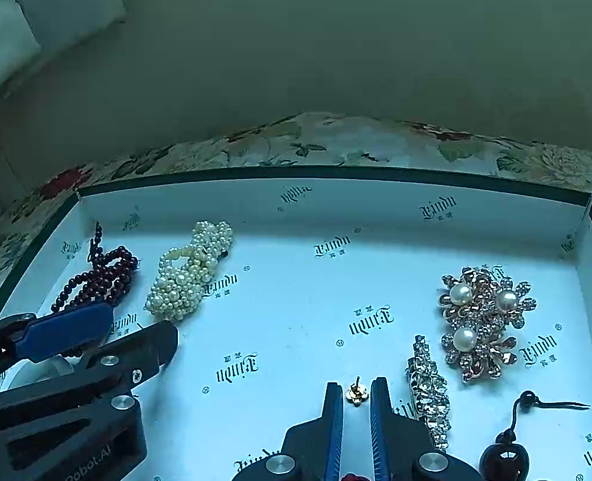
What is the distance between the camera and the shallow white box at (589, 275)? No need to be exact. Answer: 12 cm
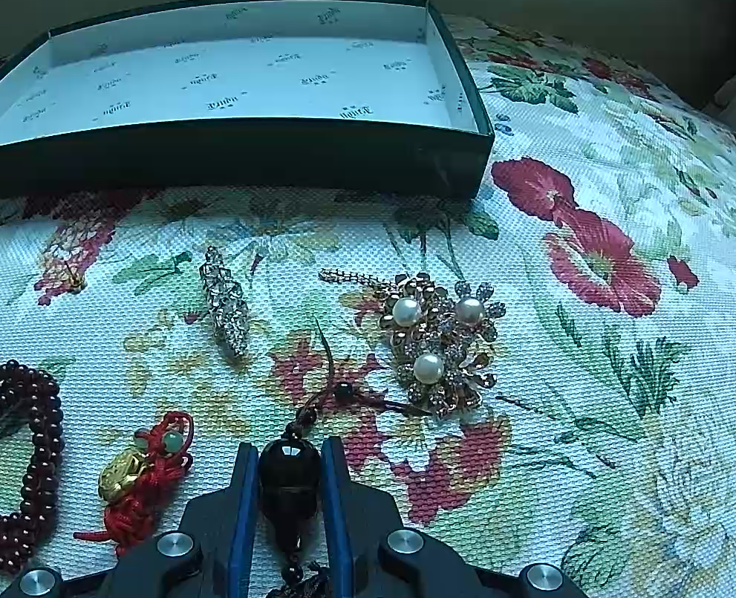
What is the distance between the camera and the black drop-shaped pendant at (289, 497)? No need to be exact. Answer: 10 cm
